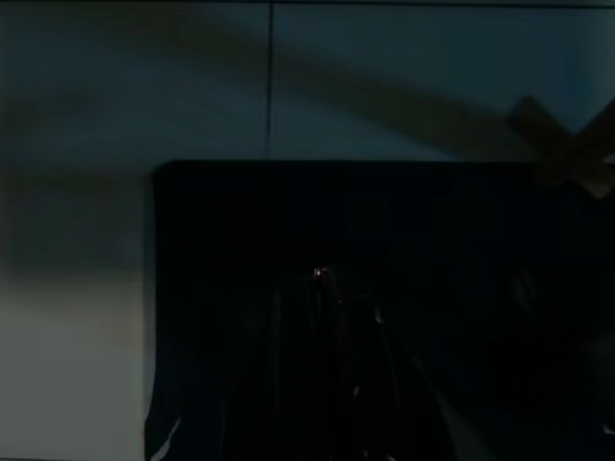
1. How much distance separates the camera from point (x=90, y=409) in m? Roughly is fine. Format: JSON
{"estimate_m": 0.66}
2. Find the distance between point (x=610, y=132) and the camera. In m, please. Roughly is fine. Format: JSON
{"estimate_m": 0.49}
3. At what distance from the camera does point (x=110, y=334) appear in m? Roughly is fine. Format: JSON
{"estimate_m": 0.66}
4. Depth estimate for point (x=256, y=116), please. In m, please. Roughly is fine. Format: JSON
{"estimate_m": 0.68}
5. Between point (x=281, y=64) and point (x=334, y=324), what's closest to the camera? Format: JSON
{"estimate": "point (x=334, y=324)"}
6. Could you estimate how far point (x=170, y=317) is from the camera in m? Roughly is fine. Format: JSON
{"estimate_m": 0.66}
